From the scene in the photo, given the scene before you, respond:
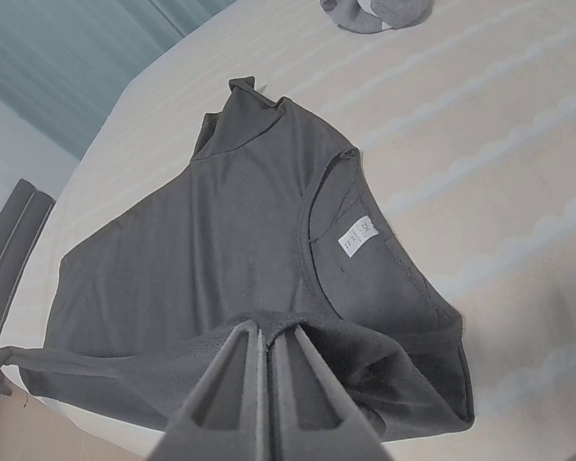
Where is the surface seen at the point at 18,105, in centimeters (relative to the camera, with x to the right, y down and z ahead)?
(-221.5, -92.5, 152.4)

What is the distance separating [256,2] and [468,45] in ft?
2.649

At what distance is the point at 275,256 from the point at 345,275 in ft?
0.229

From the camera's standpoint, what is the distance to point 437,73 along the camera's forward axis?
251mm

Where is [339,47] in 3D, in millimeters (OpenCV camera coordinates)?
(83, -267, 360)

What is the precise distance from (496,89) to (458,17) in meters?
0.151

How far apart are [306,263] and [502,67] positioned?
0.886 ft

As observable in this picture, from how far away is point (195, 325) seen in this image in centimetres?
26.5

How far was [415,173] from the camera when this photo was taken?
0.743 ft

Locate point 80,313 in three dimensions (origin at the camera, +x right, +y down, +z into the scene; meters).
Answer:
(-0.327, 0.149, 0.382)

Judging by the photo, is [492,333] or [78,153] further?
[78,153]

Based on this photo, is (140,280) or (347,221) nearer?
(347,221)

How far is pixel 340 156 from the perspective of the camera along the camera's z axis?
0.262 metres

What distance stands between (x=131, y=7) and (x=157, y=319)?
1.738 metres

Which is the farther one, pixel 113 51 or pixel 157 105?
pixel 113 51

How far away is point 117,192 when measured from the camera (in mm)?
540

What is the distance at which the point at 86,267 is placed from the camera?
44.5cm

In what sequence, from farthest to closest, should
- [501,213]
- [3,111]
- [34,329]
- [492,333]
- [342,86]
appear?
[3,111] → [34,329] → [342,86] → [501,213] → [492,333]

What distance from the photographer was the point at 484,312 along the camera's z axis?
0.528 feet

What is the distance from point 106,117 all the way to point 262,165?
2138 millimetres

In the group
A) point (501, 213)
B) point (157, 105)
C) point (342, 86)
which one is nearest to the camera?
point (501, 213)

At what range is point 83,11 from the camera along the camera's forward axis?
1072mm

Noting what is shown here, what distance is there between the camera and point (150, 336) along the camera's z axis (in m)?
0.286
